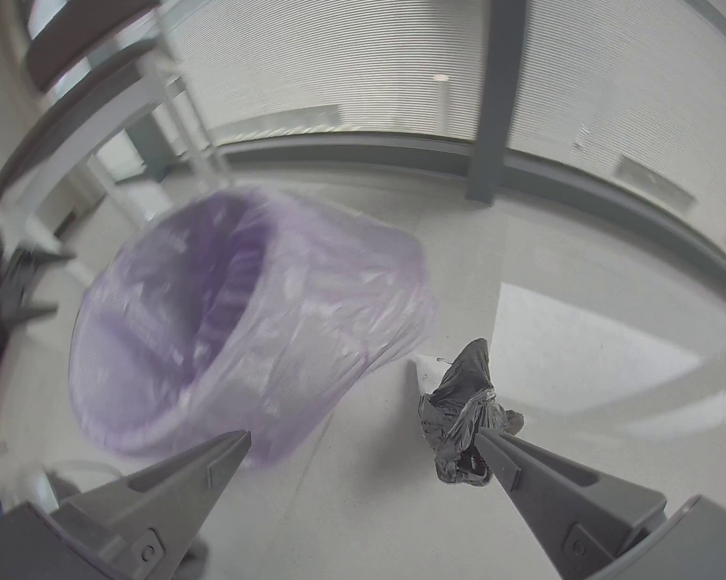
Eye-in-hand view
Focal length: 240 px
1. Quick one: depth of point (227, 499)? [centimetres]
about 23.3cm
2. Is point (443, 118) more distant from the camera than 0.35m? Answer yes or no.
yes
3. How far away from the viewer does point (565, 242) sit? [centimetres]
about 39.0cm
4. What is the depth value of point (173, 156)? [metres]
about 0.976m
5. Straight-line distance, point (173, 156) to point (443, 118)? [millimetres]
about 1285mm
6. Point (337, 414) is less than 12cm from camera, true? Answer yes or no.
no
